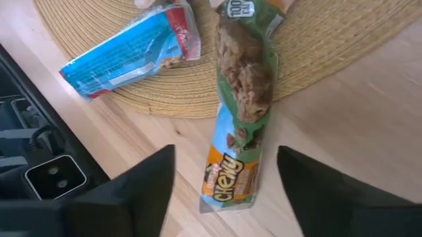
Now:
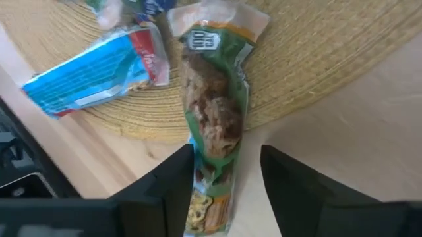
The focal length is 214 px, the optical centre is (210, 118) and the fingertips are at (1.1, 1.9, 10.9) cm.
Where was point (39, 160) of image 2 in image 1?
[69, 144]
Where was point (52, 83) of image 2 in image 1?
[90, 63]
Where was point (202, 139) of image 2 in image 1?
[236, 104]
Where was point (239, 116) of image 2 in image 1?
[270, 82]
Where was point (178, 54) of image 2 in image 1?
[208, 31]
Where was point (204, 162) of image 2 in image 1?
[235, 126]
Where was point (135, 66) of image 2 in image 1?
[169, 42]
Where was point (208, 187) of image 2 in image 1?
[238, 152]
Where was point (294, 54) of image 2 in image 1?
[323, 23]
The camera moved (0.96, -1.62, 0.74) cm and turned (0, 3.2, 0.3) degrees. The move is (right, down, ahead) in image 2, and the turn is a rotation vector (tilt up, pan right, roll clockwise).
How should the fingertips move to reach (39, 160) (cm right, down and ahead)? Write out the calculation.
Same point in image 1: (69, 144)
Lens distortion: small, but the point shifts too little to triangulate reliably
Depth by eye: about 24.0 cm
Right of the camera: about -19.5 cm
Down from the camera: about 4.9 cm
From the fingertips = (right, down, depth) - fingertips = (-19.5, 4.9, 24.0) - (1.1, 1.9, 10.9) = (-20.6, 3.0, 13.1) cm
Is that point where the fingertips would close? no
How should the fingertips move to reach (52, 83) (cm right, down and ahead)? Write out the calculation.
Same point in image 1: (90, 63)
Lens distortion: small
Corrected for the turn = (90, 63) rotated by (0, -3.2, -0.3) degrees = (73, 62)
Disparity in x = 73 - 52 = 21 px
Pixels from centre = 73 - 210 = -137 px
Depth = (focal length * move right - pixels from centre * move ahead) / disparity = (214 * 0.96 - (-137) * 0.74) / 21 = (205.44 - (-101.38)) / 21 = 306.82 / 21 = 14.6 cm
Right of the camera = (x - centre x) * depth / focal length = (52 - 210) * 14.6 / 214 = -10.8 cm
Down from the camera = (y - centre y) * depth / focal length = (83 - 118) * 14.6 / 214 = -2.4 cm
From the fingertips = (right, down, depth) - fingertips = (-10.8, -2.4, 14.6) - (1.1, 1.9, 10.9) = (-11.9, -4.3, 3.7) cm
Is that point where the fingertips would close? no
